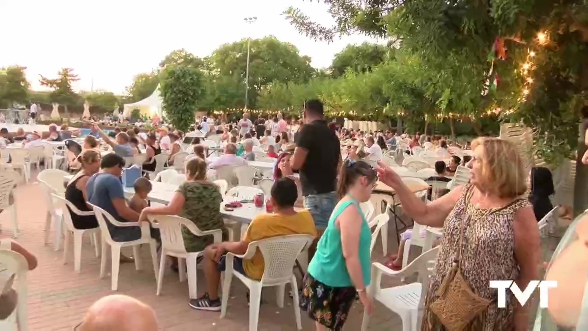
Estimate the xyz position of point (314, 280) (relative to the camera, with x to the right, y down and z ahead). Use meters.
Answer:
(0.13, 0.70, 3.16)

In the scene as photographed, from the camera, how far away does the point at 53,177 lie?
667cm

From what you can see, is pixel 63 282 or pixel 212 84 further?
pixel 212 84

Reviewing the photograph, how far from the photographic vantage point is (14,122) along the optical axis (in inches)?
1091

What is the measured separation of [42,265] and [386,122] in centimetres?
2652

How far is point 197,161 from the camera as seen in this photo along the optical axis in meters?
4.58

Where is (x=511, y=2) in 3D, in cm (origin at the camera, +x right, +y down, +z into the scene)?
(151, -114, 361)

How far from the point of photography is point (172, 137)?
39.9ft

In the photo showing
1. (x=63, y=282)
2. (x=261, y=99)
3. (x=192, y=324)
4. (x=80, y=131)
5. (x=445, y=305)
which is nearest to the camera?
(x=445, y=305)

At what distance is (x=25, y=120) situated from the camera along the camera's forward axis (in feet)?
93.3

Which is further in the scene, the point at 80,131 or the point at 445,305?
the point at 80,131

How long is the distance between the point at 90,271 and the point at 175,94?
46.5ft

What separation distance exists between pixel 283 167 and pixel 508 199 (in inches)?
130

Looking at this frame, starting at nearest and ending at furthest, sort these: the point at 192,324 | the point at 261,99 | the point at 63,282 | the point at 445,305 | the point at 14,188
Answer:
the point at 445,305 < the point at 192,324 < the point at 63,282 < the point at 14,188 < the point at 261,99

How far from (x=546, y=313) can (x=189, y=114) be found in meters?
18.5

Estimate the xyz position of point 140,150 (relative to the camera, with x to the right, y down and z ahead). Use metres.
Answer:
(-3.30, -0.32, 11.20)

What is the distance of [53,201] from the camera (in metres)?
5.95

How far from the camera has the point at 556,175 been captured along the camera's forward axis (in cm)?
915

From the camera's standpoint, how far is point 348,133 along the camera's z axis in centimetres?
2294

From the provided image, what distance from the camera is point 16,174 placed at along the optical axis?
6.44 m

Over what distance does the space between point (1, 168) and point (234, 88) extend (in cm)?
4008

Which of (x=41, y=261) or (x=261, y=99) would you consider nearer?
(x=41, y=261)

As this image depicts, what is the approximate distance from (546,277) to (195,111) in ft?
64.0
